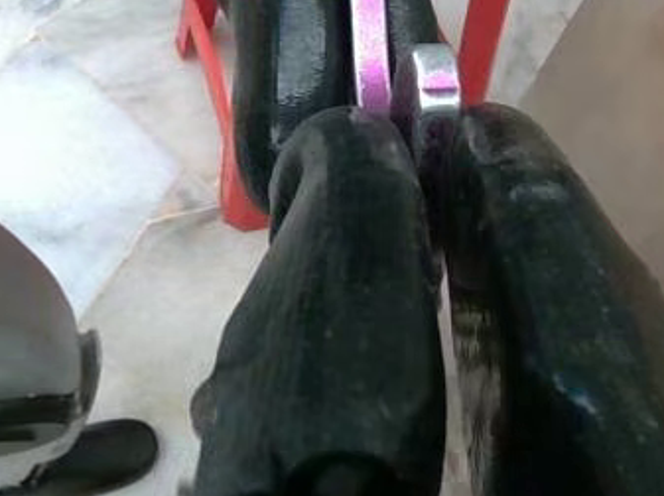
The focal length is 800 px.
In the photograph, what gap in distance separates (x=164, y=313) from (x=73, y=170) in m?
0.221

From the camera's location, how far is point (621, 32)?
0.875 feet

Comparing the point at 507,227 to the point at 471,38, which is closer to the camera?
the point at 507,227

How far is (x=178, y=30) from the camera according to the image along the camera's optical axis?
1.094m

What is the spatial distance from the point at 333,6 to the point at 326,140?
0.038 m

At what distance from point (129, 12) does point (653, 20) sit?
0.984 meters

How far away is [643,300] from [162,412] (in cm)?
82.9

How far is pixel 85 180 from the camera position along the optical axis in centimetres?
97.2

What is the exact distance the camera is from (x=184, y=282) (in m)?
0.925

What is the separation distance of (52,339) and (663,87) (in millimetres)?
374

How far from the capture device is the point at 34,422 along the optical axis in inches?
20.31

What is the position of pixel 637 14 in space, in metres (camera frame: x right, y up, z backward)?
(0.106, 0.081, -0.257)

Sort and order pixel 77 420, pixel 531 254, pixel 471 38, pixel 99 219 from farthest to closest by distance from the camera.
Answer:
pixel 99 219 → pixel 471 38 → pixel 77 420 → pixel 531 254

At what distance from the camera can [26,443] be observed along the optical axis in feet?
1.755

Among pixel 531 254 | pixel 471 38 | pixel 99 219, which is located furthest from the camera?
pixel 99 219

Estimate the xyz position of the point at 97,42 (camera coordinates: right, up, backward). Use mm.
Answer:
(-319, 284, -1079)

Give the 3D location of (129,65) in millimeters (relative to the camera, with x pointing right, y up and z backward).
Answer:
(-272, 248, -1065)

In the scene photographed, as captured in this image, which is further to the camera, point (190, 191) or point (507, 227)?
point (190, 191)

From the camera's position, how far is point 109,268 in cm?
91.9

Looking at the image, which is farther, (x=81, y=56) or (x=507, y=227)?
(x=81, y=56)

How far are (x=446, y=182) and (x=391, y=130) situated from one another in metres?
0.011

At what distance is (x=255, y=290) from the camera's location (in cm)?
6.9

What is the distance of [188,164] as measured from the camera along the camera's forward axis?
100.2 centimetres
